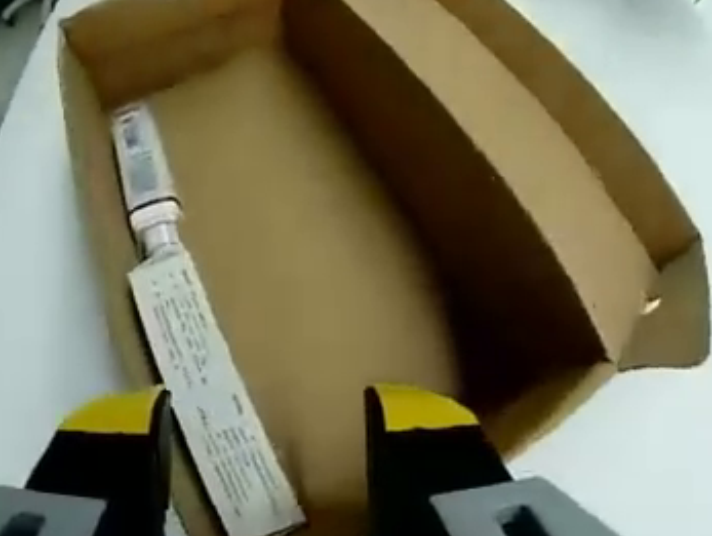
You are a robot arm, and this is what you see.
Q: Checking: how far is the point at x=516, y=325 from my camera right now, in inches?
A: Maybe 7.4 inches.
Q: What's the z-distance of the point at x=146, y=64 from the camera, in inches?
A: 9.3 inches from the camera.
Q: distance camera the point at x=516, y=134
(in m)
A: The depth is 0.201 meters.
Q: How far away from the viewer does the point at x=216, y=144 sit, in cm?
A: Maybe 25.2 centimeters.
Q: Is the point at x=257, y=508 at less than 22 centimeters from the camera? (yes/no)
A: Yes.
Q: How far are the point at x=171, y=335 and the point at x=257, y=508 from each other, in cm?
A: Just about 7.1 centimeters.
